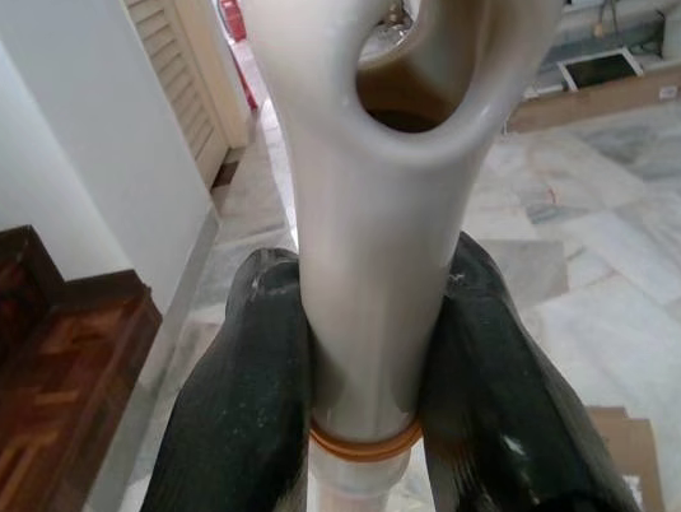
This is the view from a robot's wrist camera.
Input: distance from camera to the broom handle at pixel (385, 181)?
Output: approx. 5.7 cm
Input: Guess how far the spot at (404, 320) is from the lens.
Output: approx. 7.0 cm
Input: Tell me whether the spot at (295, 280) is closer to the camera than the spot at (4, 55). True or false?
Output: true
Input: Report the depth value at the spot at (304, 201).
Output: approx. 6.3 cm
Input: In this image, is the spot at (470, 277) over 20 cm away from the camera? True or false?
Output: false
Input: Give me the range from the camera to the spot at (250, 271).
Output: approx. 8.7 cm
